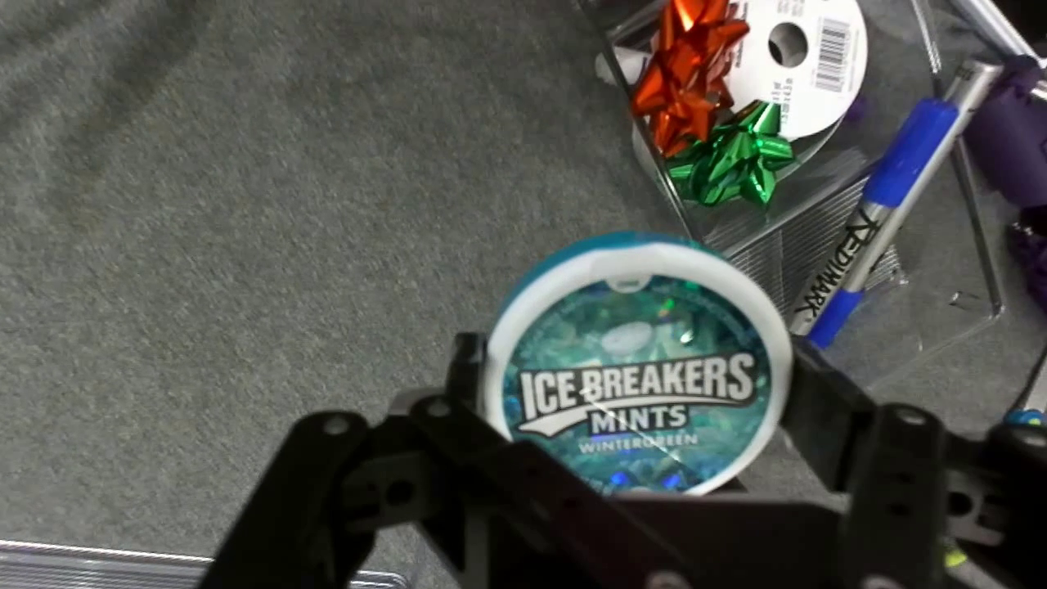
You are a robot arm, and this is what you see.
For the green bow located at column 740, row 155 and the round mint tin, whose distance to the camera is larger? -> the green bow
